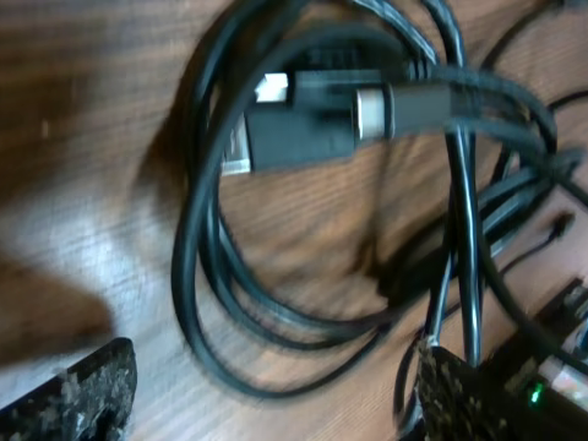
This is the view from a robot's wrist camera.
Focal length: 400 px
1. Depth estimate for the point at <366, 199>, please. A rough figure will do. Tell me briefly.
From where the picture was taken, the point at <366, 199> is about 14 cm away.
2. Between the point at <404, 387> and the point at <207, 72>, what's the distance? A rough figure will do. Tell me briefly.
The distance of the point at <404, 387> from the point at <207, 72> is about 21 cm.
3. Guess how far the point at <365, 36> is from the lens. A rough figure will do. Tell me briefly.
The distance between the lens and the point at <365, 36> is 9 cm.
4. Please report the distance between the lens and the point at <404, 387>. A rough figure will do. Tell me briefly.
The point at <404, 387> is at a depth of 23 cm.
